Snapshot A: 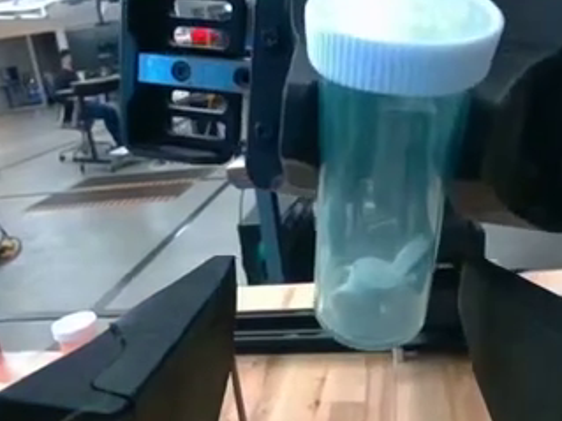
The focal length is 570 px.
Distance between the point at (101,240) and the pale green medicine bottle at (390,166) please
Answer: ~13.3 feet.
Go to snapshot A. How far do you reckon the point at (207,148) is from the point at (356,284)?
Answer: ~0.3 feet.
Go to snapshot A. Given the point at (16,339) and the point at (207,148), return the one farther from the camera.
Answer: The point at (16,339).
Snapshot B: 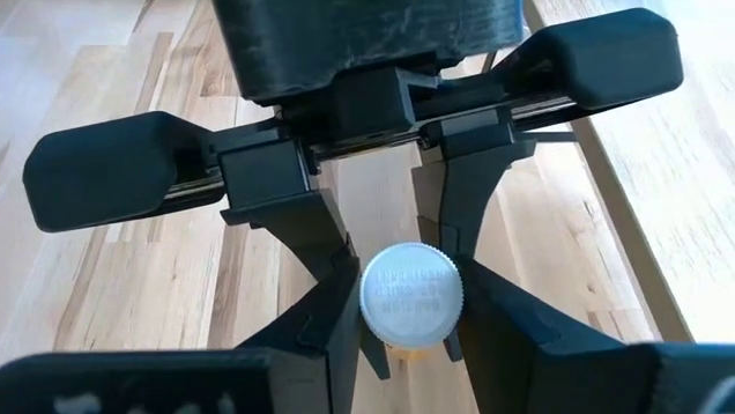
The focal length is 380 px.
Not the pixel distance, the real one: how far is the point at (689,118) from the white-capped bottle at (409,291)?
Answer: ~0.6 feet.
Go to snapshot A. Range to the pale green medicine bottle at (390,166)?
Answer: ~0.3 feet.
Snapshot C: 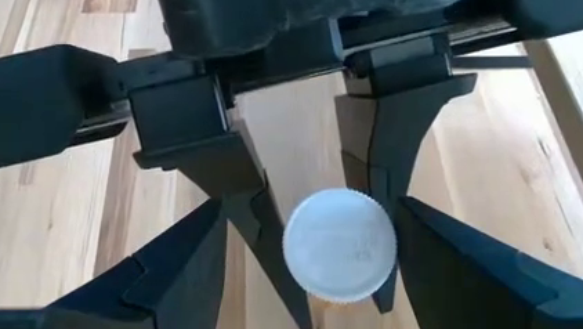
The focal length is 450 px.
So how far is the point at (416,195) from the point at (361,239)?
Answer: ~0.7 feet.
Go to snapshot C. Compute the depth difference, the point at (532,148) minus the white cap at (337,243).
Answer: ~0.7 feet.
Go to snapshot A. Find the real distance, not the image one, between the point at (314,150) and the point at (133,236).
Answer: ~13.0 feet.
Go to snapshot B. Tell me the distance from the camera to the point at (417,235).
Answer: ~1.0 feet.
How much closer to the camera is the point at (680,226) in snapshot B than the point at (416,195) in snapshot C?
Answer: 0.5 feet.
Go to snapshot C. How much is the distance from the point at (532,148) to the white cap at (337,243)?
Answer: ~0.9 feet.
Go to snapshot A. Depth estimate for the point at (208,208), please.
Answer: ~13.9 feet.
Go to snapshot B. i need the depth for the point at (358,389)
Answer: ~0.8 feet.
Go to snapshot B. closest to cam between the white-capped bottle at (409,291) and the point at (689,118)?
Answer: The white-capped bottle at (409,291).
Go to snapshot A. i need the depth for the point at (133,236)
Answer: ~12.9 feet.
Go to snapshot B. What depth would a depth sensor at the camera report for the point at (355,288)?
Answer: ~0.3 feet.
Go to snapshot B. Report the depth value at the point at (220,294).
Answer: ~0.9 feet.
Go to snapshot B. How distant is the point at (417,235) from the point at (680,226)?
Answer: ~0.6 feet.
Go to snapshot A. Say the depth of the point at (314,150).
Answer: ~0.3 feet.
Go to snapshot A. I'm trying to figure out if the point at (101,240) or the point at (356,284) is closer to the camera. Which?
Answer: The point at (356,284).
